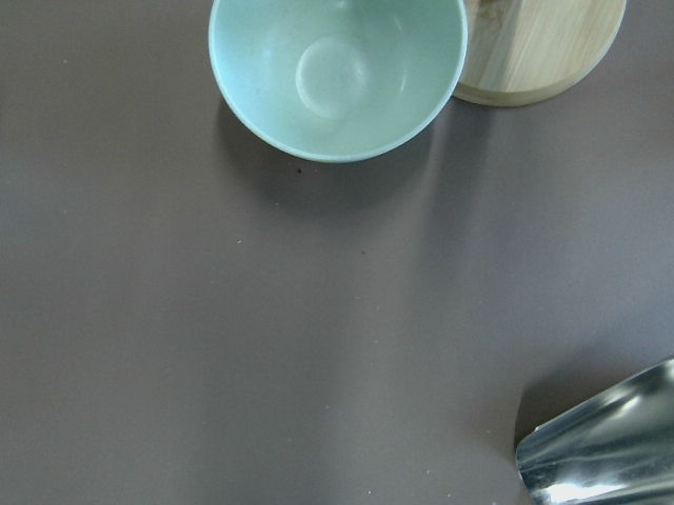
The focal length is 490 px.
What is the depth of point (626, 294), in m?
0.297
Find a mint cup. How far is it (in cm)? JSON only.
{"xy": [335, 81], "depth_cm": 30.3}
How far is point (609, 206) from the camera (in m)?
0.300
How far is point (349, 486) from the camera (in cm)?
29.6
